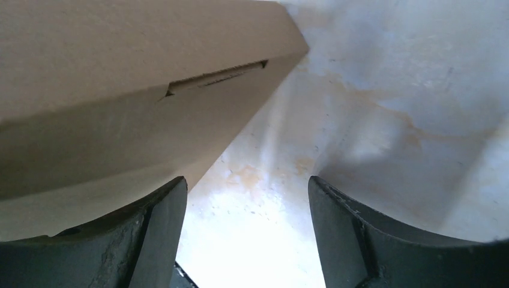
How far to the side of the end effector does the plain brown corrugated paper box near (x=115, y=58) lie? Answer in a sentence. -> Measured sideways from the fingers, the position of the plain brown corrugated paper box near (x=115, y=58) is 3.3 centimeters to the left.
